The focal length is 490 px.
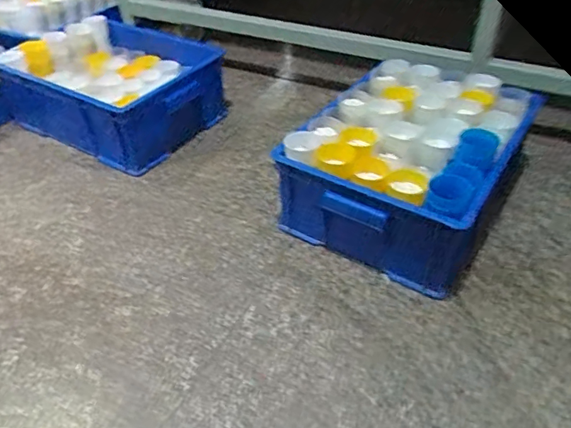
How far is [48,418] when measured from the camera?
656 mm

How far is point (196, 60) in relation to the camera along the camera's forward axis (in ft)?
4.072

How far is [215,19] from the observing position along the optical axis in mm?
1504

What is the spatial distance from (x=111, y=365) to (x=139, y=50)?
90.7 centimetres

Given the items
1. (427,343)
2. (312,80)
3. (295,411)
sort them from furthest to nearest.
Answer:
(312,80), (427,343), (295,411)

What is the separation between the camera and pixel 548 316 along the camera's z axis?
754 millimetres

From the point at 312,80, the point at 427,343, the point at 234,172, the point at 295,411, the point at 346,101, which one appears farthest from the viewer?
the point at 312,80

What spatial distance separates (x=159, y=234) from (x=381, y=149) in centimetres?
43.7

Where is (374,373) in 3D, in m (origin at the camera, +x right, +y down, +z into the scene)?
(0.126, 0.227, 0.698)

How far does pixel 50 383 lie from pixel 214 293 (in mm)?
270

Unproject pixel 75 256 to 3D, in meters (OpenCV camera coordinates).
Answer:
(-0.376, 0.077, 0.878)

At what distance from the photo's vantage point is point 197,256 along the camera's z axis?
878 mm

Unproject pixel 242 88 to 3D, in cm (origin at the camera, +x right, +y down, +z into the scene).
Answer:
(-12.6, -36.7, 143.7)

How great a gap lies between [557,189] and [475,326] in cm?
43.1

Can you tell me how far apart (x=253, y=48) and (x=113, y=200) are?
71.8cm

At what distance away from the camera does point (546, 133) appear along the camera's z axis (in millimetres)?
1186

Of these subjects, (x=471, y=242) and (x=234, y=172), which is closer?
(x=471, y=242)

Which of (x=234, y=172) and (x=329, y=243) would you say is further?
(x=234, y=172)

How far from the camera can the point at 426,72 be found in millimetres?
1061

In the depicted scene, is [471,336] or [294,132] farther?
[294,132]

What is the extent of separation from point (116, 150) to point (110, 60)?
0.309 m

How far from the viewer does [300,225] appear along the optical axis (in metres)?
0.915

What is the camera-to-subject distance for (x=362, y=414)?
2.144 ft
